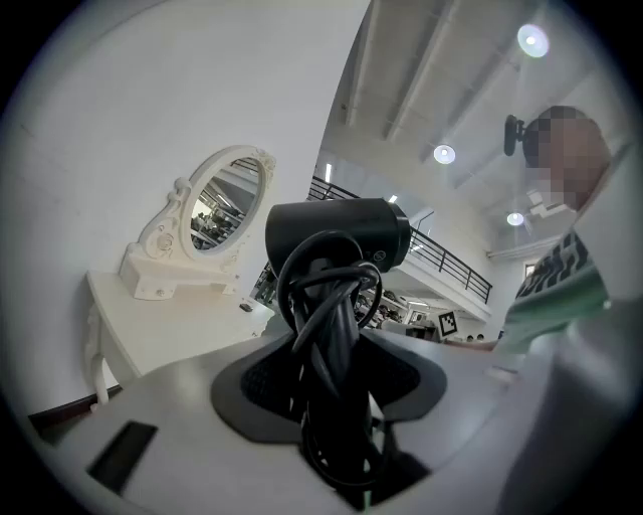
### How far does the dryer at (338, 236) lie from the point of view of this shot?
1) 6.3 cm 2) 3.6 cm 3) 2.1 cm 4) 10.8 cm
4) 10.8 cm

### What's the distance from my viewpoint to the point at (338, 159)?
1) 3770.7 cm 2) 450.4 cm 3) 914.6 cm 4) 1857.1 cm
2) 450.4 cm

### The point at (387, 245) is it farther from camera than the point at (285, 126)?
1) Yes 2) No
2) No

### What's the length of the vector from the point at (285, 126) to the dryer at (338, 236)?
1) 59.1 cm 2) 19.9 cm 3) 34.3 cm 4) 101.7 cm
4) 101.7 cm

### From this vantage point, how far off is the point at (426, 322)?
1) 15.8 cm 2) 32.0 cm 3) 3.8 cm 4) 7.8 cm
2) 32.0 cm

